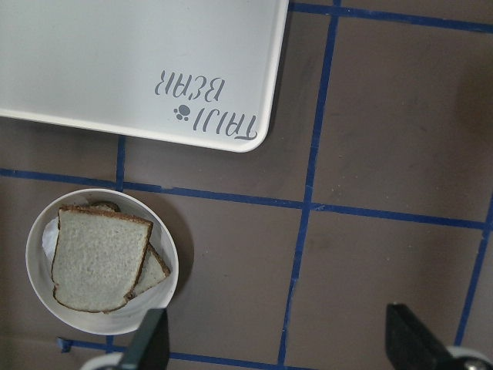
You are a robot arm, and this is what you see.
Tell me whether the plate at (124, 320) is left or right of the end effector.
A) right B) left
B
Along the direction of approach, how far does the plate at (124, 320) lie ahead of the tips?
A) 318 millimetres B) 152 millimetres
A
